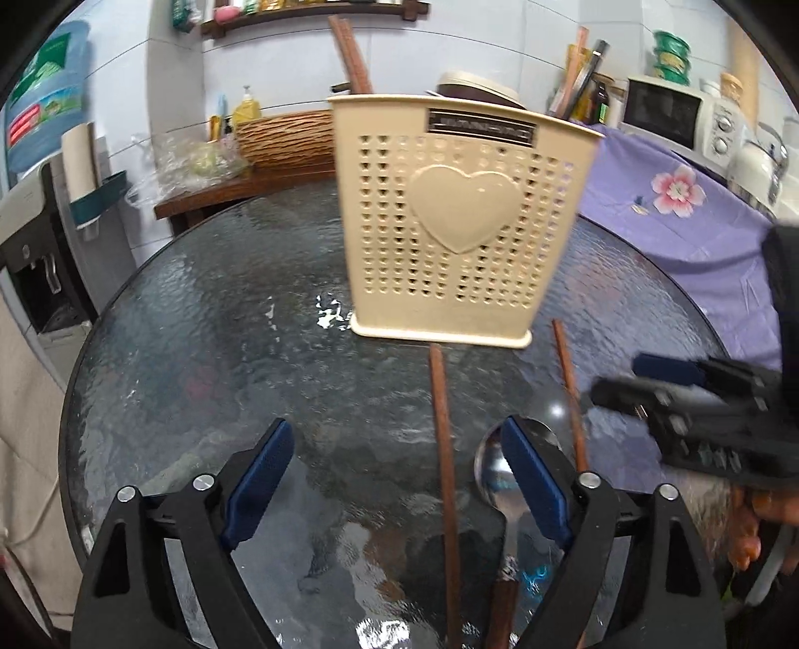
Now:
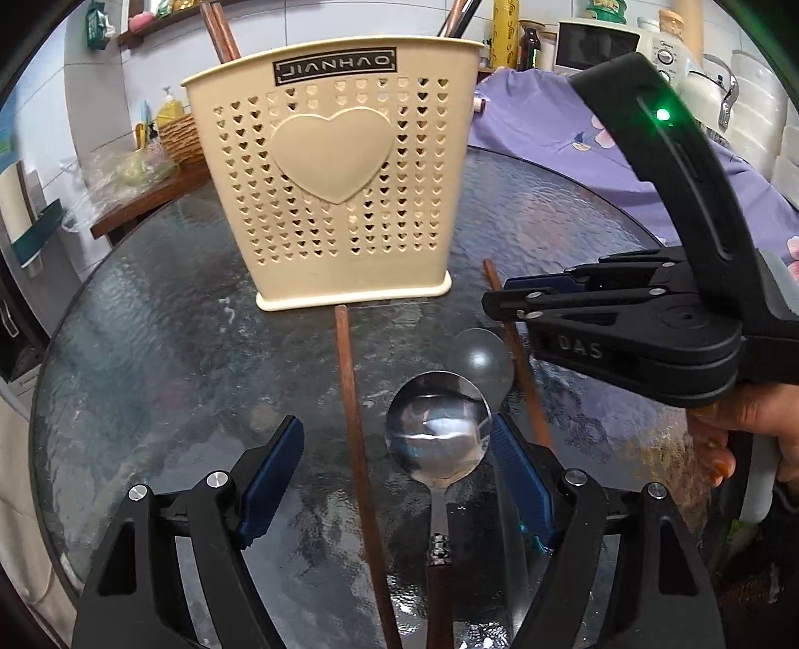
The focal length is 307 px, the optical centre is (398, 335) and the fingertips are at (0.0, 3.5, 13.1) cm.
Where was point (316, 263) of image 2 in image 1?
[421, 301]
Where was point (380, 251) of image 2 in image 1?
[481, 301]
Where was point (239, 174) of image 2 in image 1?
[372, 205]
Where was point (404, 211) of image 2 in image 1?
[510, 271]
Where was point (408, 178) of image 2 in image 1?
[521, 243]
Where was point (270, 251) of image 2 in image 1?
[380, 282]
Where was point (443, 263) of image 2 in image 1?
[529, 321]
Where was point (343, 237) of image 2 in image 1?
[452, 283]
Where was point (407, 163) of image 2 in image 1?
[524, 230]
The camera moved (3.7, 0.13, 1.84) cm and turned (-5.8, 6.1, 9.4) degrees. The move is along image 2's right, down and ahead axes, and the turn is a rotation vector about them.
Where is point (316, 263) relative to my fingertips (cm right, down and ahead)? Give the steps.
Same point in image 1: (421, 301)
Lens distortion: small
With the camera's turn undone = (421, 301) rotated by (5.8, -6.1, -9.4) degrees = (380, 269)
Shift in x = 380 − 316 = 64 px
Pixels from centre = 380 − 398 = -18 px
Depth = (focal length × move right − pixels from centre × move ahead) / shift = (307 × 3.7 − (-18) × 1.84) / 64 = (1135.9 − (-33.12)) / 64 = 1169.02 / 64 = 18.3 cm
Right of the camera ≈ -5.1 cm
Down from the camera ≈ -4.5 cm
Offset = (right, down, depth) − fingertips = (-5.1, -4.5, 18.3) − (0.0, 3.5, 13.1) = (-5.1, -8.0, 5.2) cm
If I closed now, would that point be between the fingertips? no
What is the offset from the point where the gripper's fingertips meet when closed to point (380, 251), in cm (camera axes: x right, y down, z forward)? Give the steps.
Same point in image 1: (481, 301)
Lens distortion: small
With the camera's turn undone = (481, 301) rotated by (5.8, -6.1, -9.4) degrees = (439, 260)
Shift in x = 439 − 380 = 59 px
Pixels from centre = 439 − 398 = 41 px
Depth = (focal length × move right − pixels from centre × move ahead) / shift = (307 × 3.7 − 41 × 1.84) / 59 = (1135.9 − 75.44) / 59 = 1060.46 / 59 = 18.0 cm
Right of the camera ≈ -1.1 cm
Down from the camera ≈ -5.1 cm
Offset = (right, down, depth) − fingertips = (-1.1, -5.1, 18.0) − (0.0, 3.5, 13.1) = (-1.1, -8.6, 4.9) cm
If I closed now, would that point be between the fingertips? no
